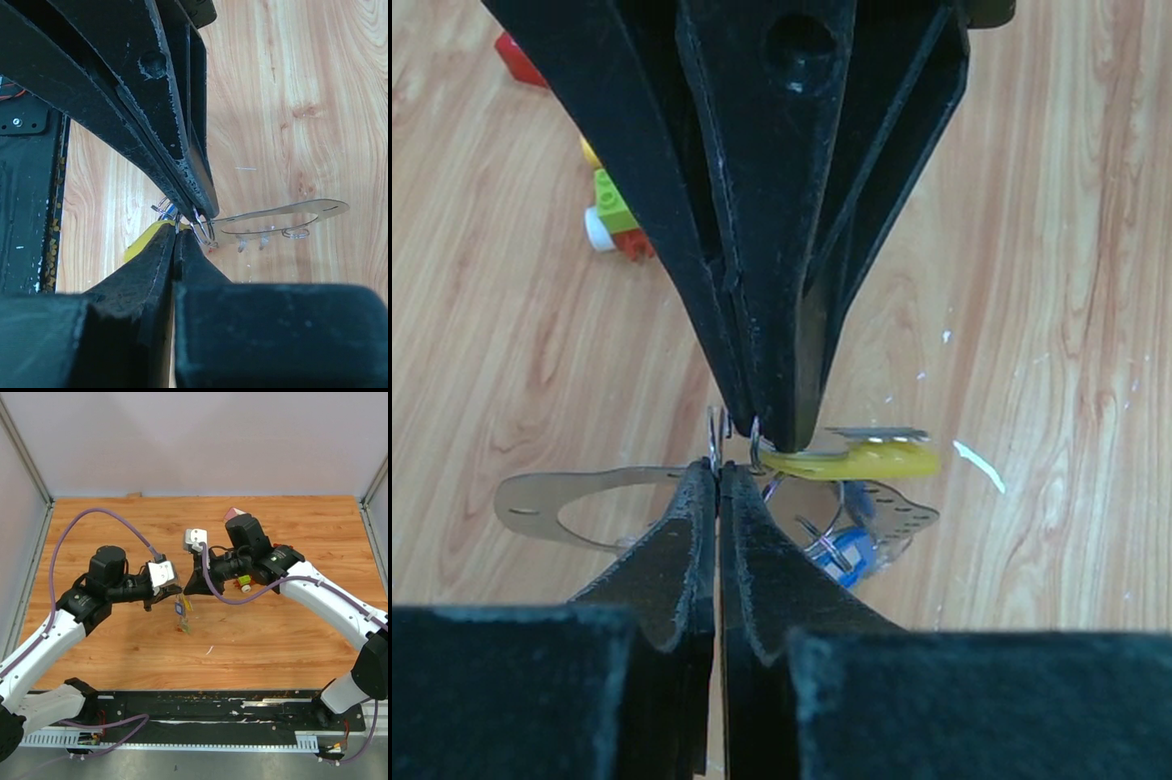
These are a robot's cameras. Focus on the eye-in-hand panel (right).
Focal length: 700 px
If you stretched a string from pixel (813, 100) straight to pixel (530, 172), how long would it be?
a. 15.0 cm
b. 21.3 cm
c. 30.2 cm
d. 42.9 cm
d. 42.9 cm
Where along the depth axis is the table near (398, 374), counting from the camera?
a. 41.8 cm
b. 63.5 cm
a. 41.8 cm
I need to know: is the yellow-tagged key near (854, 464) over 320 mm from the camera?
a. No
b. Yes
a. No
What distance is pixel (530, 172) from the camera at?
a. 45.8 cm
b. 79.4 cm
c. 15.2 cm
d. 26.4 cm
a. 45.8 cm
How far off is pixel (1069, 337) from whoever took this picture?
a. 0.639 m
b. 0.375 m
b. 0.375 m
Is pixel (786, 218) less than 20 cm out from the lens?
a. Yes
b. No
a. Yes
